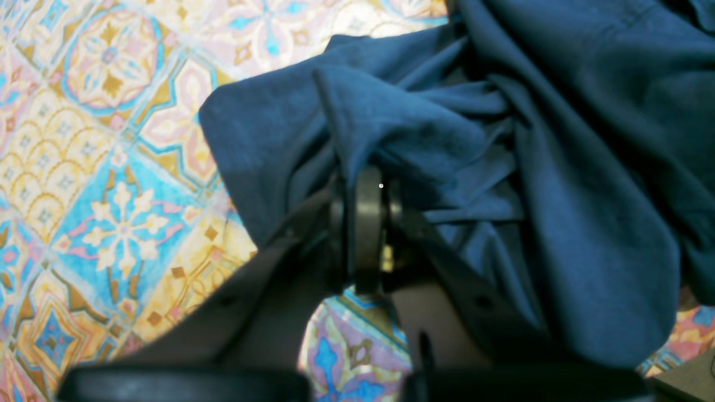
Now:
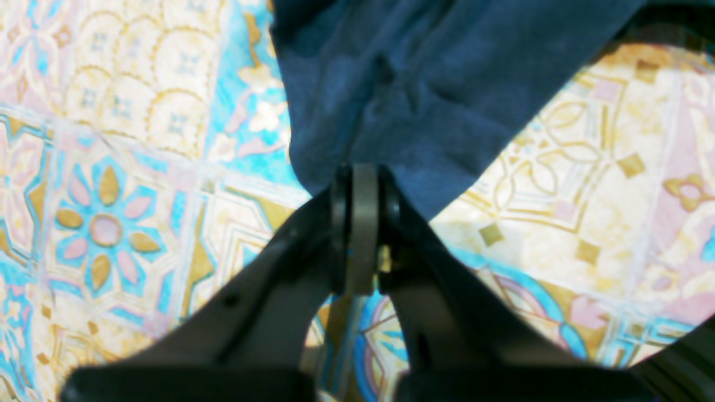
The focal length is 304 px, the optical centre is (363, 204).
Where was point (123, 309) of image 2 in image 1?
hidden
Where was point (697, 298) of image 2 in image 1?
[692, 348]
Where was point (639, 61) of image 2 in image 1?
hidden
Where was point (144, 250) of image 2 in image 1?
hidden
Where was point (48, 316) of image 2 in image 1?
[209, 238]
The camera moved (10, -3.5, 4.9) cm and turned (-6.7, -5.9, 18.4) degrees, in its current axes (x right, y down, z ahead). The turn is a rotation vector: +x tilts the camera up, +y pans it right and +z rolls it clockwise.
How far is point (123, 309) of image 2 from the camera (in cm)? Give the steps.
Same point in image 1: hidden, so can't triangulate
Estimated depth ≈ 15.1 cm
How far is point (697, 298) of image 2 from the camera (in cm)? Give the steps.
Same point in image 1: (692, 348)
Lens distortion: too large to triangulate
Estimated depth ≈ 10.3 cm
